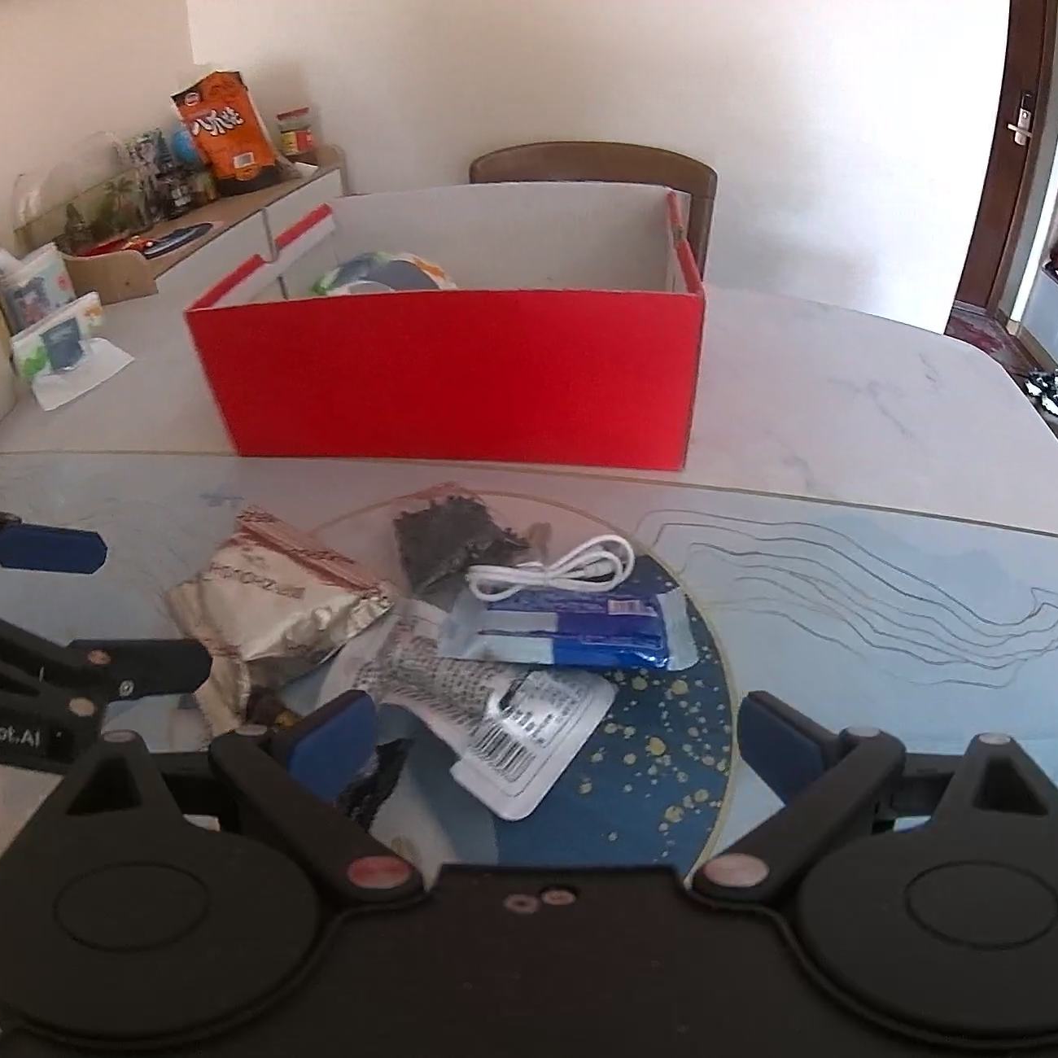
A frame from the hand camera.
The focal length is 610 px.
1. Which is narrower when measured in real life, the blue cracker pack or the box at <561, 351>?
the blue cracker pack
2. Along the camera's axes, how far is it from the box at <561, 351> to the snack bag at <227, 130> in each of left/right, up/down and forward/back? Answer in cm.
left 59.5cm / up 66.4cm / forward 48.2cm
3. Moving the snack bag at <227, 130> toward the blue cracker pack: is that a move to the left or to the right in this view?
right
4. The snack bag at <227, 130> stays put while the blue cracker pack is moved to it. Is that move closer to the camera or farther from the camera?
farther
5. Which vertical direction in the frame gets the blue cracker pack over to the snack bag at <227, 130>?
up
